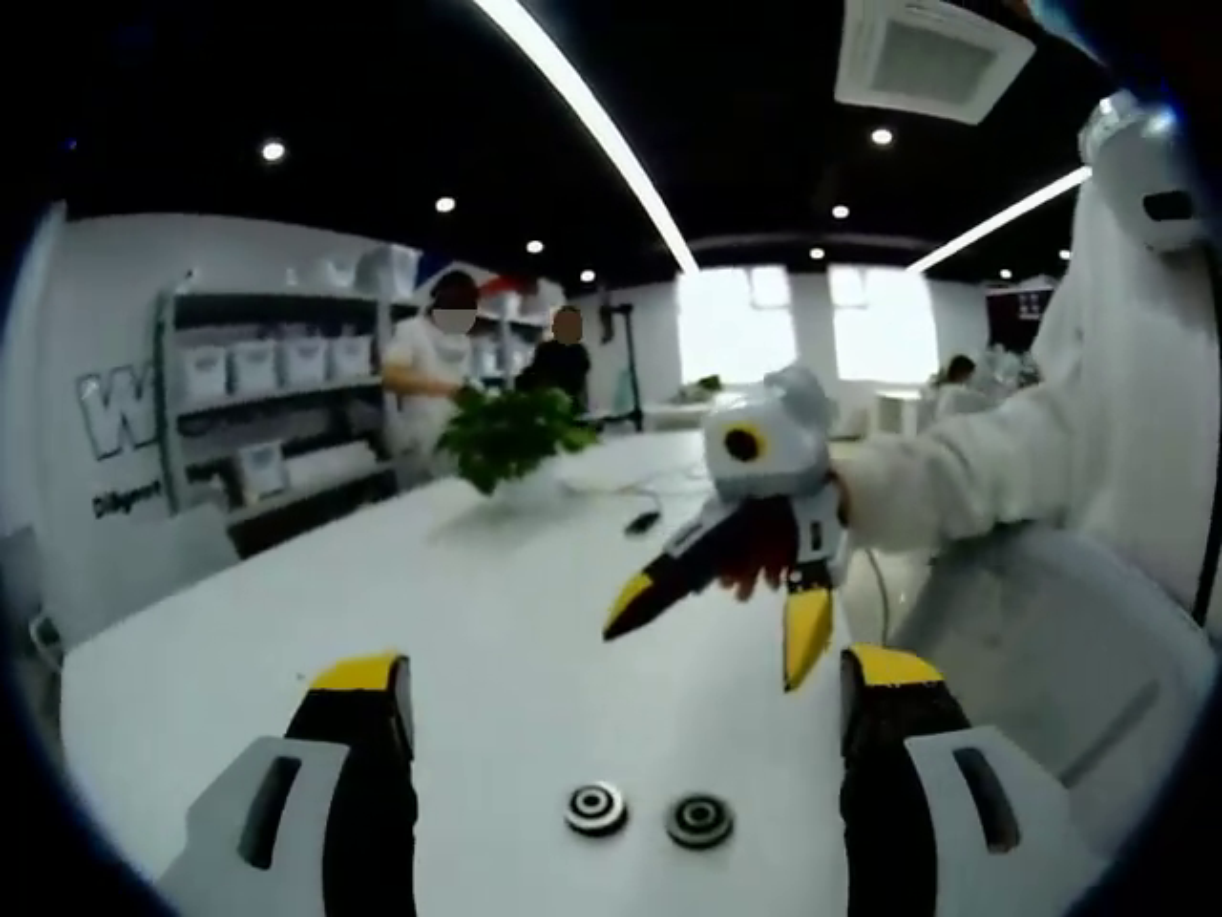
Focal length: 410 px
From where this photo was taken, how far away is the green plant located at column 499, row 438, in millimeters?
818

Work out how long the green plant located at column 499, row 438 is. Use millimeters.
293

